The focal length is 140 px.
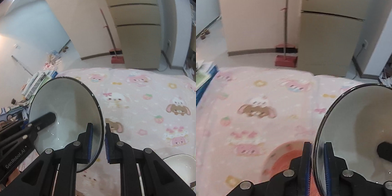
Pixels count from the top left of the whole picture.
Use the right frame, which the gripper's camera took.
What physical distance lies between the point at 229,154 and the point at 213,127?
0.275 feet

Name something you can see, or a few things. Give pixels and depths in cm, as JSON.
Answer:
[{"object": "white bowl", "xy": [364, 122], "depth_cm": 13.0}, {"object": "orange-centred plate", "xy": [282, 158], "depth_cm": 21.4}]

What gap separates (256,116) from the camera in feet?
1.057

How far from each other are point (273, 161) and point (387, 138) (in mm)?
168

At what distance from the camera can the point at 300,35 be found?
107.0 centimetres

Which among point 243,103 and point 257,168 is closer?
point 257,168

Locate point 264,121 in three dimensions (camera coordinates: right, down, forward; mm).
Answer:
(-68, 53, 314)

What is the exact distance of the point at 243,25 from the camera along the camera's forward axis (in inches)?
54.76

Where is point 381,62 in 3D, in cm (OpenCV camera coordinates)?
(95.1, -42.0, 130.1)

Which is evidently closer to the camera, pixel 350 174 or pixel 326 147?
pixel 350 174

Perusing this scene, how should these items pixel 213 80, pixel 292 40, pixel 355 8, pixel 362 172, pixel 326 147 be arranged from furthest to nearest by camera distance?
pixel 292 40 → pixel 355 8 → pixel 213 80 → pixel 362 172 → pixel 326 147

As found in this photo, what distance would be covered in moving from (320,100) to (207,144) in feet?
0.993

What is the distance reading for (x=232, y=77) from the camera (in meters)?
0.407

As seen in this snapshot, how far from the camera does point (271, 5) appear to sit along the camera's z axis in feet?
3.896

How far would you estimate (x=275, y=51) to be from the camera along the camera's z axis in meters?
1.662

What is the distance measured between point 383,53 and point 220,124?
1.525 meters

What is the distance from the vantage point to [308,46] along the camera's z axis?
115.0 cm

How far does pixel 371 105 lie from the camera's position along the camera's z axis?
4.89 inches
